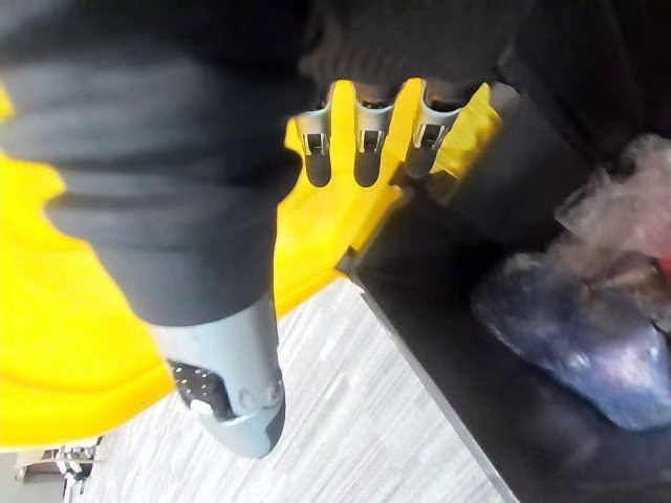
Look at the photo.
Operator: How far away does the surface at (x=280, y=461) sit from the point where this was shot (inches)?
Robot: 41in.
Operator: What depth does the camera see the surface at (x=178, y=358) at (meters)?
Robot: 0.06m.
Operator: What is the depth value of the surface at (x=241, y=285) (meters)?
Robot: 0.06m.
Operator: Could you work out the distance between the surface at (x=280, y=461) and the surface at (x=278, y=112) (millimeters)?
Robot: 1208mm.
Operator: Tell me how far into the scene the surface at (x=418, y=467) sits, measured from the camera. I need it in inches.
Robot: 26in.
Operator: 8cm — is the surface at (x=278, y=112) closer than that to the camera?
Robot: Yes.
